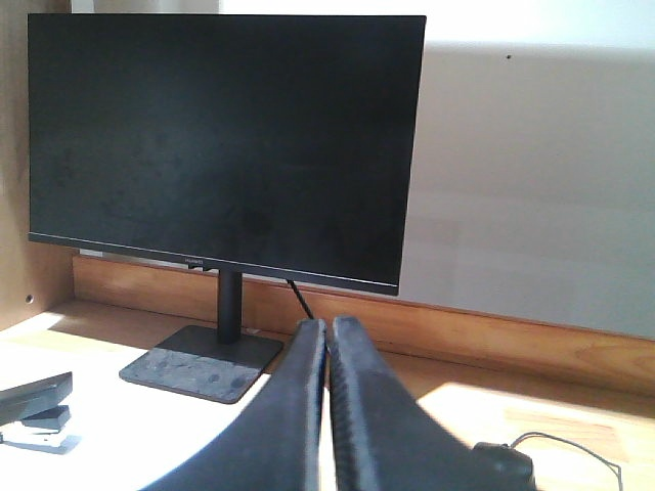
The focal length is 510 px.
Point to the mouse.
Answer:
[501,465]

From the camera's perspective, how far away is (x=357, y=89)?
0.597 m

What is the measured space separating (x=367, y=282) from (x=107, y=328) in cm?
46.6

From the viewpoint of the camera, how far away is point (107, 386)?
0.661 metres

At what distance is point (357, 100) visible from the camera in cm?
59.8

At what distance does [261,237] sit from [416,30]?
309 mm

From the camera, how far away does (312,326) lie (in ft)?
0.373

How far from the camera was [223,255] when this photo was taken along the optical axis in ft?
2.213

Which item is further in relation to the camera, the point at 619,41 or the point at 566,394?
the point at 619,41

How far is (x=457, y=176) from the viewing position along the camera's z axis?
1020mm

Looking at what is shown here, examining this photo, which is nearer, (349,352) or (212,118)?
(349,352)

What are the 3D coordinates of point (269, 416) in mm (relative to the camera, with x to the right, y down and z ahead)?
(-9, 28, 77)

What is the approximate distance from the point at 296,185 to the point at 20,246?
1.573ft

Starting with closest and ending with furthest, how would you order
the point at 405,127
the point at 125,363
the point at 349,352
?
the point at 349,352, the point at 405,127, the point at 125,363

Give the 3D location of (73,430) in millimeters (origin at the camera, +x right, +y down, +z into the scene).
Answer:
(-280, 218, 566)

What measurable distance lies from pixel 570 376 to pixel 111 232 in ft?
2.274

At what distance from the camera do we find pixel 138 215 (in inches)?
27.52

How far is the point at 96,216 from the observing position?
71.7 centimetres
